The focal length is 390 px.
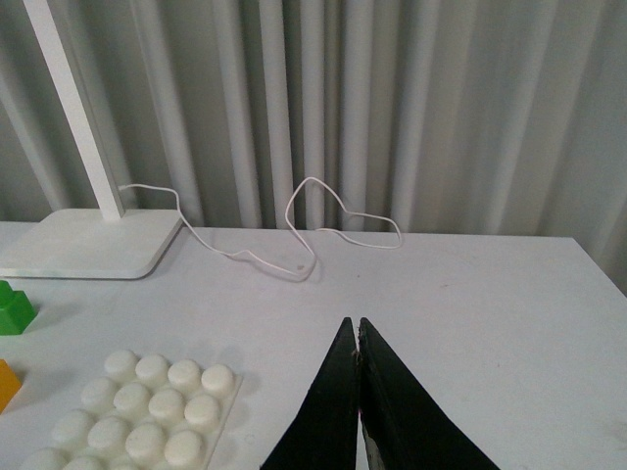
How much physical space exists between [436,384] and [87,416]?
0.973ft

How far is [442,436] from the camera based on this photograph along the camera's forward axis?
0.203 feet

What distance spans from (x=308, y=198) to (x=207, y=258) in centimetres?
16.9

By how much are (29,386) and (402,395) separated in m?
0.418

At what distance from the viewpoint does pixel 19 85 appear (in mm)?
557

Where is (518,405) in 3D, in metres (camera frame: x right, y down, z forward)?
(0.177, 0.144, 0.335)

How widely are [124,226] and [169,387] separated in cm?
32.5

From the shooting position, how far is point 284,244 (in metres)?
0.560

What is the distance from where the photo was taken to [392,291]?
468 millimetres

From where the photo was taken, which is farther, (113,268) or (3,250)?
(3,250)

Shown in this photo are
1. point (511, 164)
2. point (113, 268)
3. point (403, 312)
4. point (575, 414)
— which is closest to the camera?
point (575, 414)

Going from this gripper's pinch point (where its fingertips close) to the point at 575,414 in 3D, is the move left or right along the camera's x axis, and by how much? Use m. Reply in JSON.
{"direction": "right", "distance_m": 0.214}

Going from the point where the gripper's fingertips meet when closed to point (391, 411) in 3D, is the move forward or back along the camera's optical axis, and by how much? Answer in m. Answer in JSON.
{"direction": "back", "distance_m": 0.033}

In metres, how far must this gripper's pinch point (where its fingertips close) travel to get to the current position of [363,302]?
0.359

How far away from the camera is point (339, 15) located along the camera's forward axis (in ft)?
1.525

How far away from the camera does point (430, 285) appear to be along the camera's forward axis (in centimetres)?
47.6

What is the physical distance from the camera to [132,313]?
44.3cm

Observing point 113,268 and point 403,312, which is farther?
point 113,268

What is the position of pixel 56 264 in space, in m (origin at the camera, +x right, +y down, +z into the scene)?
(-0.334, 0.033, 0.501)

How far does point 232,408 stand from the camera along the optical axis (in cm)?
33.8

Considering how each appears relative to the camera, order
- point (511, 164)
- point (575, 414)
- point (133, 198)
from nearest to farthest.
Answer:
point (575, 414) → point (511, 164) → point (133, 198)

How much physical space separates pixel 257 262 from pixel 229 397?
0.210 meters

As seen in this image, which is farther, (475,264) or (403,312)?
(475,264)

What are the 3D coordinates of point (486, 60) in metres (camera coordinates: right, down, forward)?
(0.219, -0.228, 0.490)

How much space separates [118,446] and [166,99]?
43.2 cm

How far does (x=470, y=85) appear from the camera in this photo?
0.506 metres

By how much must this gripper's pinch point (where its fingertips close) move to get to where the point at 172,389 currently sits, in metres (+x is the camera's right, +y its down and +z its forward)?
(-0.127, 0.104, 0.228)
